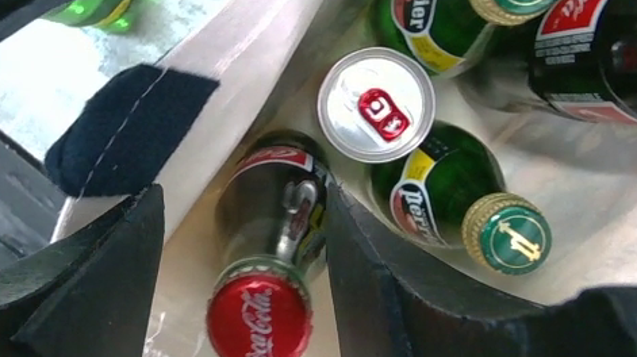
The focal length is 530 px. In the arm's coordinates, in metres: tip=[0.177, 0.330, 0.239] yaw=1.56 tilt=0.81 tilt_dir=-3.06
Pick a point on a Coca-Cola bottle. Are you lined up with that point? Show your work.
Coca-Cola bottle: pixel (269, 214)
Spot straight below the gripper: (268, 163)
Offset right in the image ≈ 0.004 m
Offset up in the image ≈ -0.014 m
Image right, in the arm's axes = (cos(yaw), sin(yaw)) = (cos(1.56), sin(1.56)) = (0.011, 1.000)
Image up, in the arm's axes = (-sin(yaw), cos(yaw)) = (-1.000, 0.011)
Move = offset right × image right + offset up × image up = 0.004 × (0.011, 1.000) + (-0.014) × (-1.000, 0.011) = (0.014, 0.004) m
Target = tip + move = (0.177, 0.330) + (0.014, 0.004) = (0.191, 0.334) m
Length of the move = √(0.014² + 0.004²) = 0.015 m
Lined up (within 0.02 m)? 0.015 < 0.02, so yes
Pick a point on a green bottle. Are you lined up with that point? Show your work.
Green bottle: pixel (432, 14)
Spot straight below the gripper: (268, 163)
Offset right in the image ≈ 0.070 m
Offset up in the image ≈ 0.065 m
Image right, in the arm's axes = (cos(yaw), sin(yaw)) = (cos(1.56), sin(1.56)) = (0.011, 1.000)
Image up, in the arm's axes = (-sin(yaw), cos(yaw)) = (-1.000, 0.011)
Move = offset right × image right + offset up × image up = 0.070 × (0.011, 1.000) + 0.065 × (-1.000, 0.011) = (-0.064, 0.071) m
Target = tip + move = (0.177, 0.330) + (-0.064, 0.071) = (0.113, 0.401) m
Length of the move = √((-0.064)² + 0.071²) = 0.096 m
Lined up (within 0.02 m)? 0.096 ≥ 0.02, so no
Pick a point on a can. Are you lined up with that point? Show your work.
Can: pixel (375, 102)
Spot straight below the gripper: (268, 163)
Offset right in the image ≈ 0.047 m
Offset up in the image ≈ 0.027 m
Image right, in the arm's axes = (cos(yaw), sin(yaw)) = (cos(1.56), sin(1.56)) = (0.011, 1.000)
Image up, in the arm's axes = (-sin(yaw), cos(yaw)) = (-1.000, 0.011)
Move = offset right × image right + offset up × image up = 0.047 × (0.011, 1.000) + 0.027 × (-1.000, 0.011) = (-0.026, 0.047) m
Target = tip + move = (0.177, 0.330) + (-0.026, 0.047) = (0.151, 0.377) m
Length of the move = √((-0.026)² + 0.047²) = 0.054 m
Lined up (within 0.02 m)? 0.054 ≥ 0.02, so no
